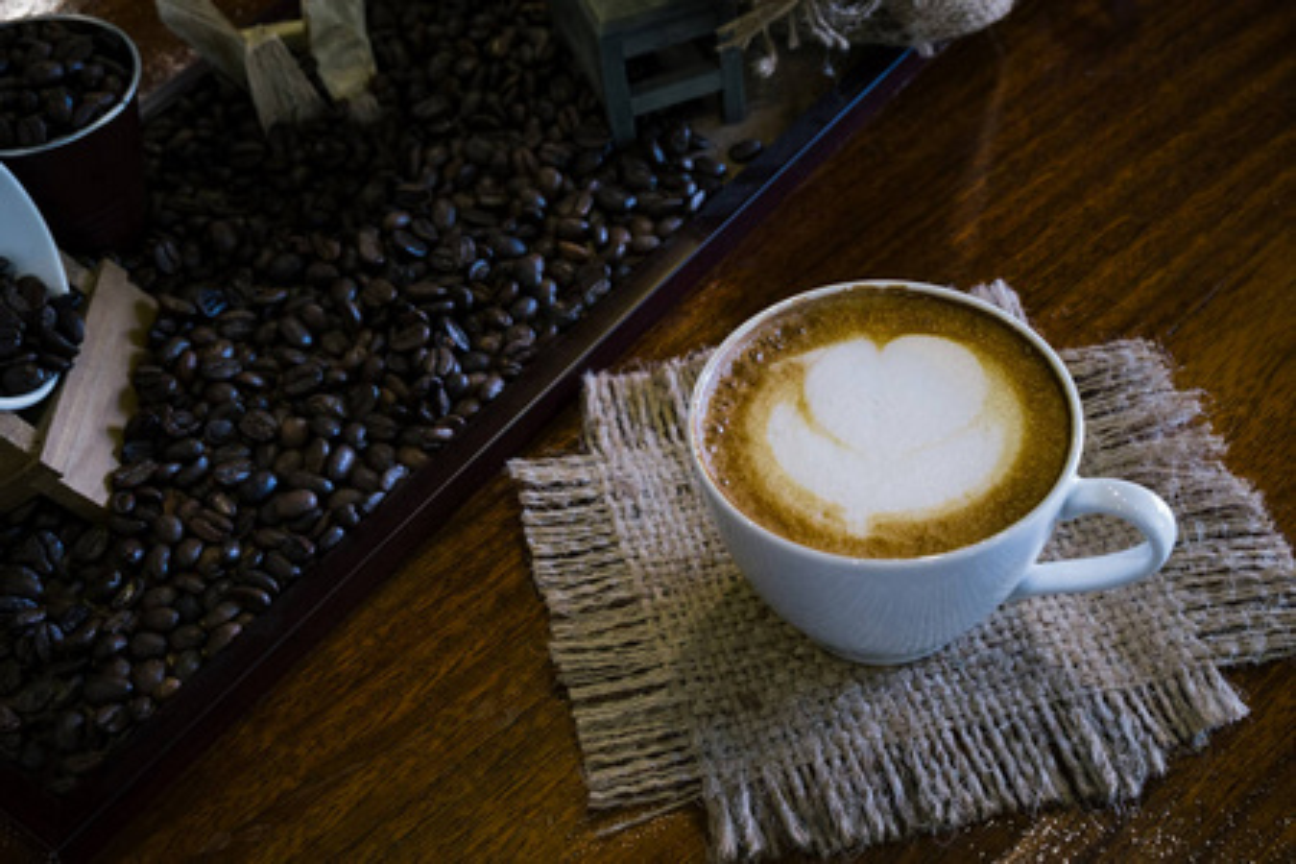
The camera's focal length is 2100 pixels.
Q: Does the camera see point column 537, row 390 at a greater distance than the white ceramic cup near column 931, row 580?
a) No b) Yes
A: b
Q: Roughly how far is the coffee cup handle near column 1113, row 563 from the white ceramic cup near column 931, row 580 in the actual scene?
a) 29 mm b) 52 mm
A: b
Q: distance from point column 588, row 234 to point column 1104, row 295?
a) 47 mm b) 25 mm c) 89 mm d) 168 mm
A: d
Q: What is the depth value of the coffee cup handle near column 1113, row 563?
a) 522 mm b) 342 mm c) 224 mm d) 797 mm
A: a
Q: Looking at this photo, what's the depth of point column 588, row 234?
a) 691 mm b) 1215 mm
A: a
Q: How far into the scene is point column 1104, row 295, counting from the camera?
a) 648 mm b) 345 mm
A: a
